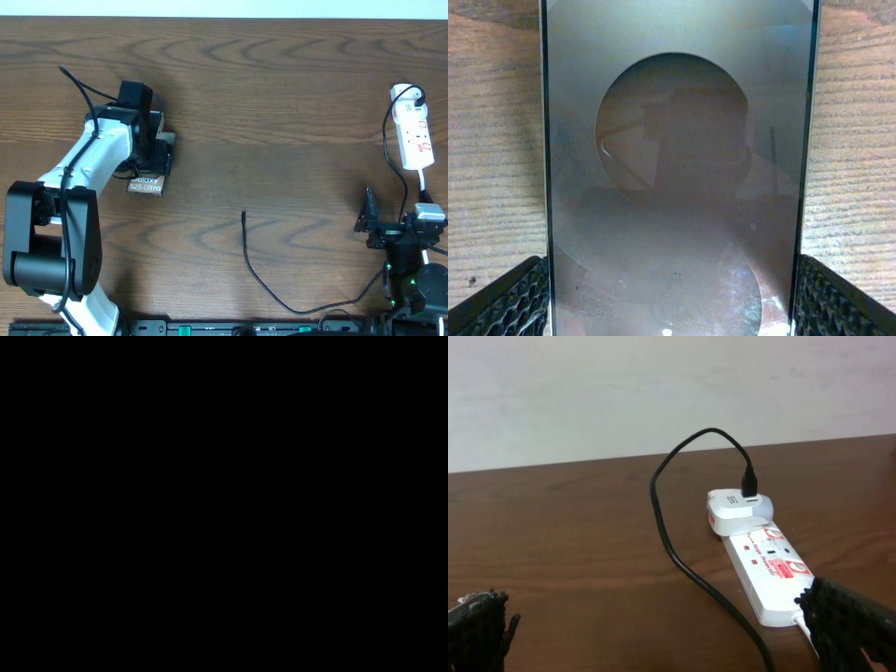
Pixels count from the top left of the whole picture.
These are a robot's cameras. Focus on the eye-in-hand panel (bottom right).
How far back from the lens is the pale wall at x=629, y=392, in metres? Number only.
0.544
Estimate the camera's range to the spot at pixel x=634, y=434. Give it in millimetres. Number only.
587
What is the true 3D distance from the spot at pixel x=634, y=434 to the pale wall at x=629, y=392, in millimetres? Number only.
79
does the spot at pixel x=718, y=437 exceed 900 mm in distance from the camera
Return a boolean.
false
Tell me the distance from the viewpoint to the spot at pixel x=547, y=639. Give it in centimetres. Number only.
26.4
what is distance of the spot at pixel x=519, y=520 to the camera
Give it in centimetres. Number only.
42.6
